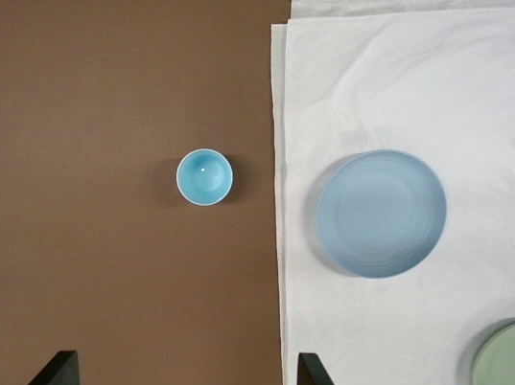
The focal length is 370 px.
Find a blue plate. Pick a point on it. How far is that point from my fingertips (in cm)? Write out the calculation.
Where the fingertips would meet: at (187, 374), depth ≈ 16.4 cm
Blue plate: at (382, 208), depth ≈ 57.4 cm
Ahead = object depth − fingertip depth = 57.4 − 16.4 = 41.0 cm
Right of the fingertips ≈ 27.6 cm
Down from the fingertips ≈ -10.2 cm
Distance = √(ahead² + right² + down²) = √(41.0² + 27.6² + (-10.2)²) = 50.5 cm
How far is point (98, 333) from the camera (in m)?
0.636
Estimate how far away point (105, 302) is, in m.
0.627
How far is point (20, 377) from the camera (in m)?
0.656
